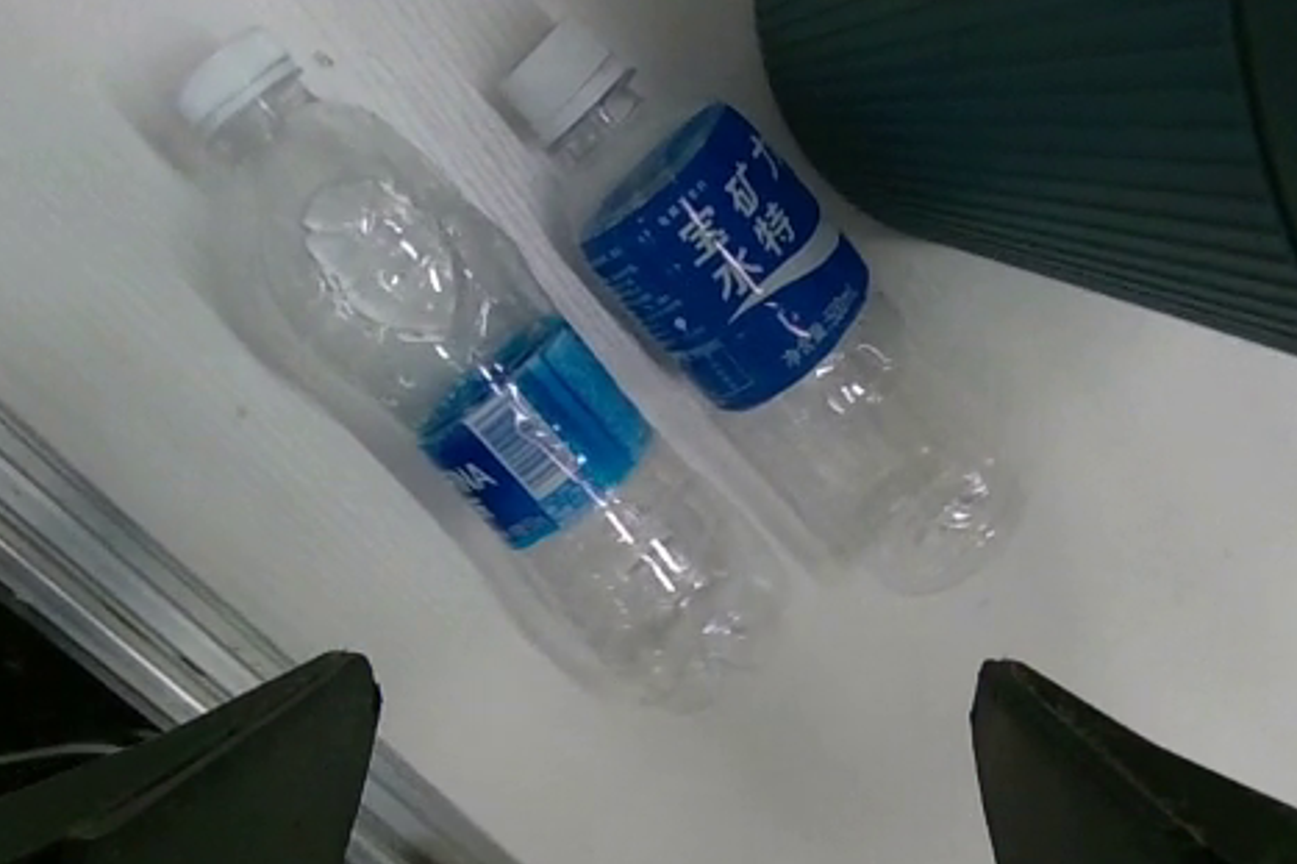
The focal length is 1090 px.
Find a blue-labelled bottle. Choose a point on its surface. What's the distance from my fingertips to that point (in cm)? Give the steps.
Where the fingertips would meet: at (667, 680), depth: about 14.9 cm
Blue-labelled bottle: at (717, 254), depth: about 30.1 cm
Ahead = object depth - fingertip depth = 30.1 - 14.9 = 15.2 cm
Right of the fingertips: about 0.8 cm
Down from the fingertips: about -10.0 cm
Total distance = sqrt(ahead^2 + right^2 + down^2) = sqrt(15.2^2 + 0.8^2 + (-10.0)^2) = 18.2 cm
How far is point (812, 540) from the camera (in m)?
0.41
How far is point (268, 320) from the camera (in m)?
0.33
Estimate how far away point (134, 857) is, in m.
0.09
